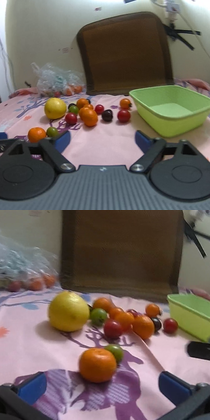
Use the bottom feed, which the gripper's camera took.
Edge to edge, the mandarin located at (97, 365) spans 40 mm.
